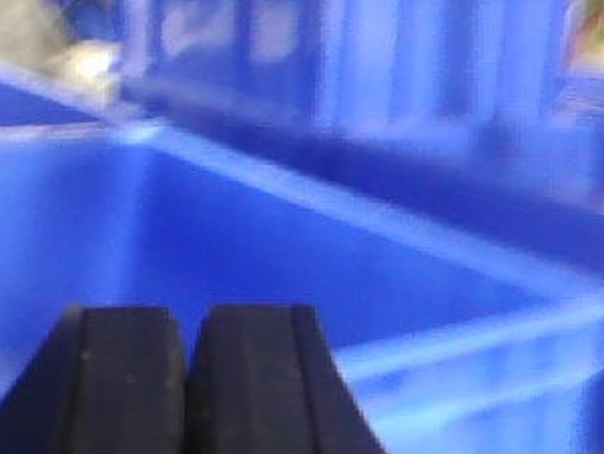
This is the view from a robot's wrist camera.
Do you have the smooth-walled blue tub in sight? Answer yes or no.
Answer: Yes.
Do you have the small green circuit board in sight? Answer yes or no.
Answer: No.
